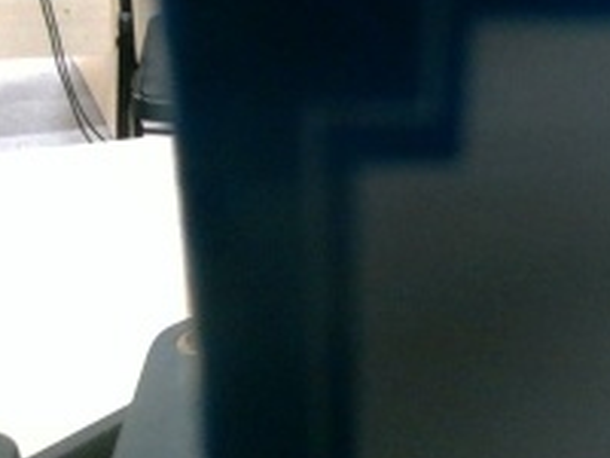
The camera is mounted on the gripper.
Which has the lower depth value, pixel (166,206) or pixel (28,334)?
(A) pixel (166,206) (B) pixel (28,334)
B
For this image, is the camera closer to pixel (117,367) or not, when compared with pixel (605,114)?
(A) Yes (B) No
B
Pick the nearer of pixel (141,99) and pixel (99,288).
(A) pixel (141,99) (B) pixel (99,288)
B
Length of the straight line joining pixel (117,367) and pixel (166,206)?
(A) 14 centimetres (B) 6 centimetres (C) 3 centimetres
A
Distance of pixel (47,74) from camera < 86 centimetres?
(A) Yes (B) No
B
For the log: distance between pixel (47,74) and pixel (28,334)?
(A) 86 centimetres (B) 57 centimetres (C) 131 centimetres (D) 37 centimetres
C
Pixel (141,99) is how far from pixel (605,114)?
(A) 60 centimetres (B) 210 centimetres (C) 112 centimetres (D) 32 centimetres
C
